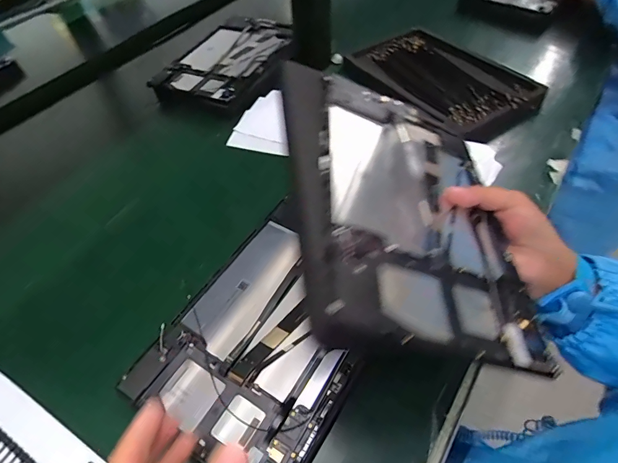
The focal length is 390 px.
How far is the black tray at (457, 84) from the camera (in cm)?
54.1
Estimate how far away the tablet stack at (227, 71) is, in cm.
60.0
